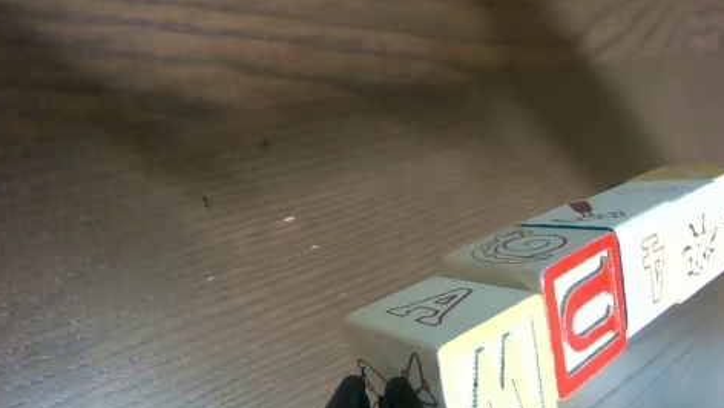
<question>Estimate the real-world distance between the point at (376, 131) and the point at (118, 267). (in cm)</question>
<answer>Roughly 14.5 cm.</answer>
<question>In this picture, how far from the camera is the point at (118, 267)? (in cm)</question>
<answer>That's 19.0 cm.</answer>
<question>What depth would a depth sensor at the camera report for the point at (531, 177)? (in cm)</question>
<answer>34.8 cm.</answer>
<question>In this picture, how far from the camera is the point at (376, 131)? (in cm)</question>
<answer>Roughly 27.3 cm from the viewpoint.</answer>
<question>Is the point at (129, 42) less than 9 cm out from the lens?</question>
<answer>nope</answer>
<question>Say the depth of the point at (595, 68). (in cm)</question>
<answer>Roughly 42.2 cm from the viewpoint.</answer>
